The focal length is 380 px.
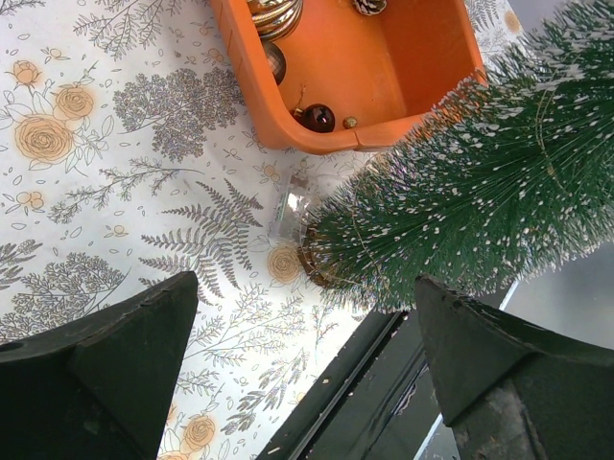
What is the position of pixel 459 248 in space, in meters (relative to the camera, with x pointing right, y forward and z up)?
(0.078, 0.194, -0.008)

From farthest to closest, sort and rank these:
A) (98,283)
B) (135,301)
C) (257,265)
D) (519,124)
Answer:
(257,265), (98,283), (519,124), (135,301)

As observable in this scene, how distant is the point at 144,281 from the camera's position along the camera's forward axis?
12.84 inches

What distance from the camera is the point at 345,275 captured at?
0.293 metres

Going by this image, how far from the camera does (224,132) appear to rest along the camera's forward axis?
37.7cm

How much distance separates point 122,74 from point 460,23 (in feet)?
1.152

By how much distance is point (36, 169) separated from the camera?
0.299m

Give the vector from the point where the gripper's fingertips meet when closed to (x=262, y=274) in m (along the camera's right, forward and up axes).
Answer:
(-0.044, 0.228, -0.022)

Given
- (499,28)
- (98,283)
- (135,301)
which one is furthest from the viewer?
(499,28)

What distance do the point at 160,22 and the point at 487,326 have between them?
1.311 ft

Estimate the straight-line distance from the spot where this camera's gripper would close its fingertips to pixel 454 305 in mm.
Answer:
60

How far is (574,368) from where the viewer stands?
2.36 inches

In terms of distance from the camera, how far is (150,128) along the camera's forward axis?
0.343 m

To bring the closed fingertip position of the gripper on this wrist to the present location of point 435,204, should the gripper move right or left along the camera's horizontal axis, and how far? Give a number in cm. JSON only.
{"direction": "right", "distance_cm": 6.5}

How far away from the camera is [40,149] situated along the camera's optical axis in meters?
0.301

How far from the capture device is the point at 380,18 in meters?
0.482

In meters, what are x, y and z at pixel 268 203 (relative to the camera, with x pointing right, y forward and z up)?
(-0.042, 0.390, 0.031)

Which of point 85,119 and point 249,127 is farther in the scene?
point 249,127

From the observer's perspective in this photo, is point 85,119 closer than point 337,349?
Yes

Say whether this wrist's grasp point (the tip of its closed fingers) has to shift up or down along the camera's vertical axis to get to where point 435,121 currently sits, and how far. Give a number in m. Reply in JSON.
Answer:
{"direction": "up", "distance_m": 0.072}

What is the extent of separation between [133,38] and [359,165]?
26.8 cm

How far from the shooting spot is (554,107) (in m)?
0.135

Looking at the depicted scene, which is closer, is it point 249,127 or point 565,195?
point 565,195

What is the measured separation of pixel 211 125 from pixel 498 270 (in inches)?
11.57

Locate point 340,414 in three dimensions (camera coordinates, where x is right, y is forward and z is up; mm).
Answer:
(34, 400, -195)

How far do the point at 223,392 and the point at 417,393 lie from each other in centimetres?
23.7
